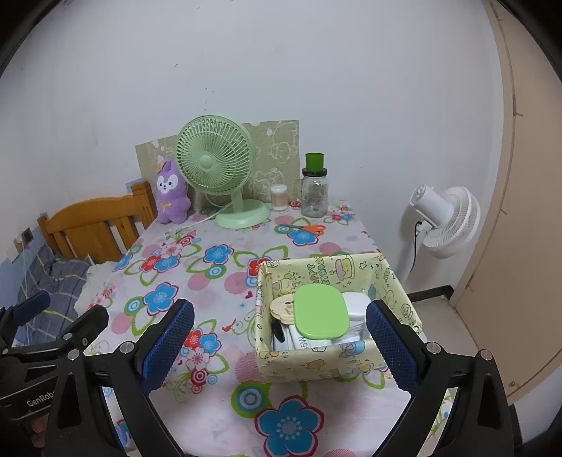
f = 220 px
Prompt: How far away from the viewer does the spot at x=212, y=155 sit? Round it. Write numbers in words.
Response: Forty-six centimetres

Prompt: The spot at x=440, y=297 and the spot at x=377, y=281: which is further from the camera?
Response: The spot at x=440, y=297

Prompt: How much more distant than the spot at x=387, y=372 is the spot at x=233, y=108? Round it. Write numbers in words.
Response: Thirty-five centimetres

Prompt: Estimate the distance from the camera to the spot at x=185, y=127. Round it. Write numbers in words.
Response: Forty-four centimetres

